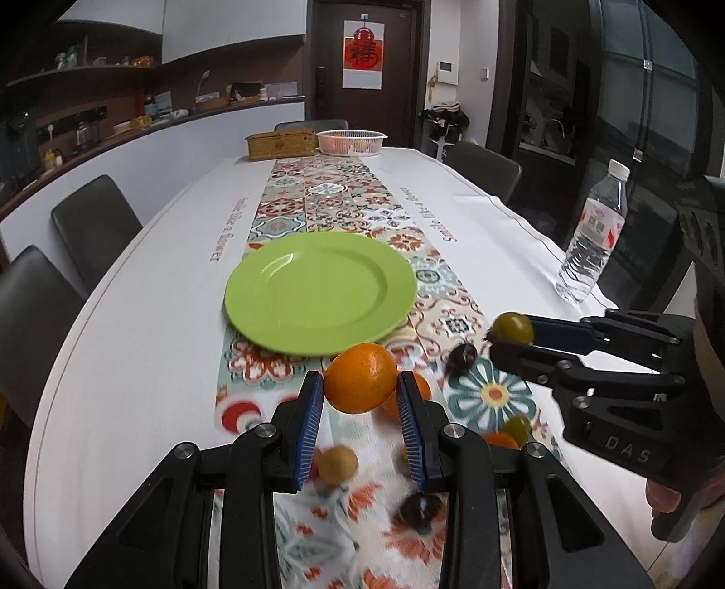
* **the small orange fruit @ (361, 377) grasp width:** 3.4 centimetres
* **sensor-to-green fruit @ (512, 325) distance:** 14.6 centimetres
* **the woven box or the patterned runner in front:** the patterned runner
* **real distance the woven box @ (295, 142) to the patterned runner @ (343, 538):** 106.4 centimetres
